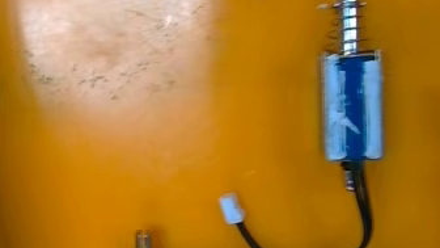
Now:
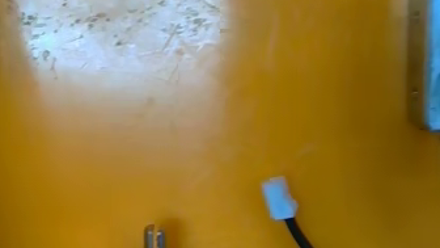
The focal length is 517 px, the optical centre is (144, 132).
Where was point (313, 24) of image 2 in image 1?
[252, 84]
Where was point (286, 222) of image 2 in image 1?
[237, 225]
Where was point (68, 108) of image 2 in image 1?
[77, 144]
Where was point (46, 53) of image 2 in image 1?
[60, 104]
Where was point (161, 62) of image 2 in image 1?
[145, 111]
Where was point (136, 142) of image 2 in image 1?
[128, 169]
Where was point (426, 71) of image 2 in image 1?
[325, 120]
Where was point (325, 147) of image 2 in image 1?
[263, 171]
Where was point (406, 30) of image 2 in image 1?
[316, 89]
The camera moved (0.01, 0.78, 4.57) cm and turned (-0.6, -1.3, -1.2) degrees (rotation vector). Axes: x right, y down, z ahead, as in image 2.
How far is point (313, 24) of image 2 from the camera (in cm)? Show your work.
Match in image 1: (252, 84)
Lens distortion: small
With the camera's turn undone = (252, 84) rotated by (0.6, 1.3, 1.2) degrees = (265, 81)
Parallax in y = 81 - 24 = 57 px
Pixels from centre = 81 - 132 = -51 px
Depth = (focal length · move down - pixels from centre · move ahead) / parallax = (517 · 0.78 - (-51) · 4.57) / 57 = (403.26 - (-233.07)) / 57 = 636.33 / 57 = 11.2 cm
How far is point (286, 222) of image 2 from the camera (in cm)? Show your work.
Match in image 1: (237, 225)
Lens distortion: small
With the camera's turn undone = (237, 225) rotated by (0.6, 1.3, 1.2) degrees = (247, 222)
Parallax in x = 247 - 286 = -39 px
Pixels from centre = 247 - 144 = 103 px
Depth = (focal length · move right - pixels from centre · move ahead) / parallax = (517 · 0.01 - 103 · 4.57) / (-39) = (5.17 - 470.71) / (-39) = -465.54 / (-39) = 11.9 cm
